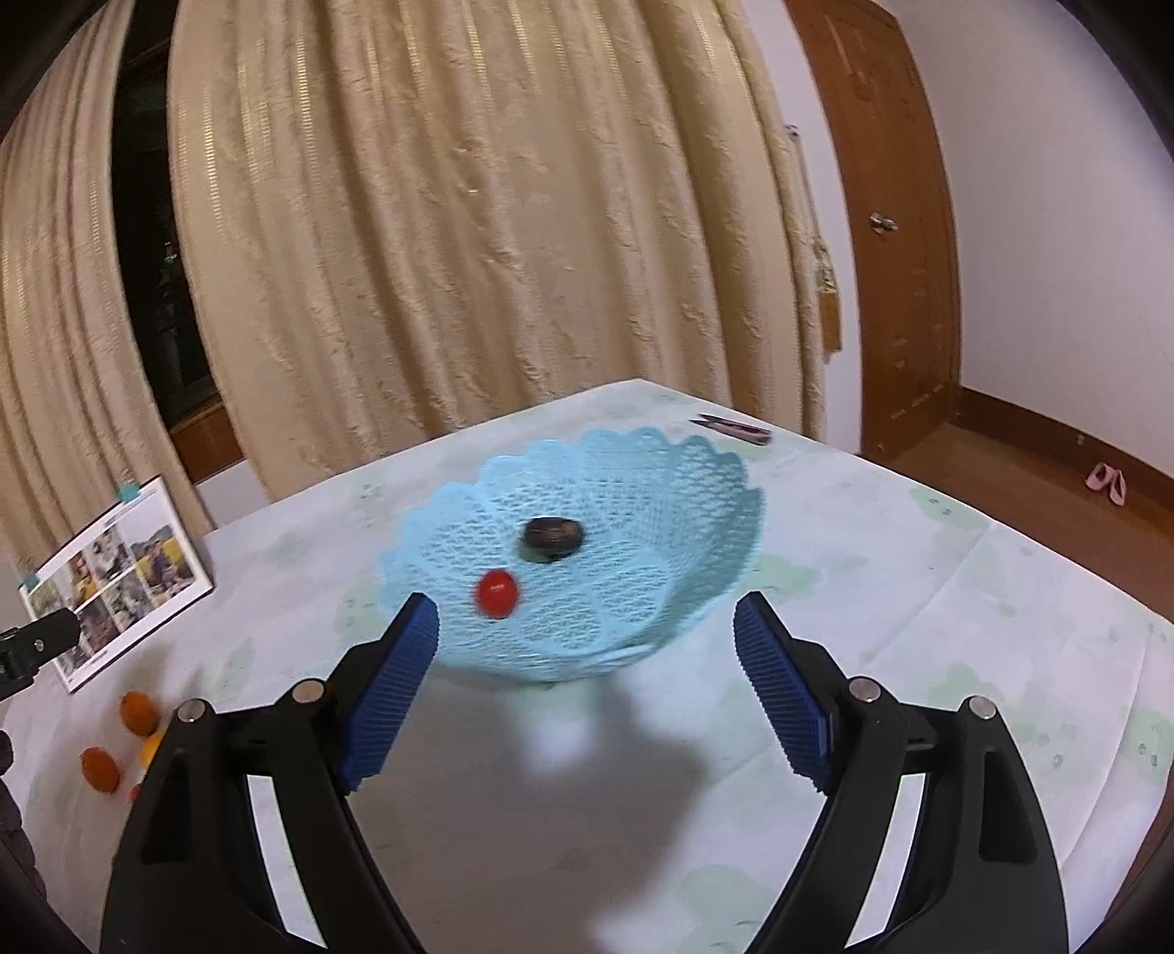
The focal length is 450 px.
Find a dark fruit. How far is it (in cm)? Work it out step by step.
Location: (552, 538)
Edges: (521, 539), (585, 539)
Span in pixels = 585 - 521 = 64 px
Actual span ~ 4.1 cm
Depth = focal length * actual span / span in pixels = 450 * 4.1 / 64 = 28.8 cm
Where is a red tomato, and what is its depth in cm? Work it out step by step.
Location: (497, 593)
Edges: (480, 579), (514, 609)
Span in pixels = sqrt((514 - 480)**2 + (609 - 579)**2) = 45 px
Actual span ~ 2.6 cm
Depth = focal length * actual span / span in pixels = 450 * 2.6 / 45 = 26.0 cm
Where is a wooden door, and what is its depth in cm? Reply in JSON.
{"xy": [903, 221], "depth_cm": 115.4}
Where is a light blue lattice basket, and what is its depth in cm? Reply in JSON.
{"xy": [661, 500], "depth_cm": 30.3}
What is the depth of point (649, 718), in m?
0.180
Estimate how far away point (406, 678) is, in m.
0.089
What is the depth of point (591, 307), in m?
0.812
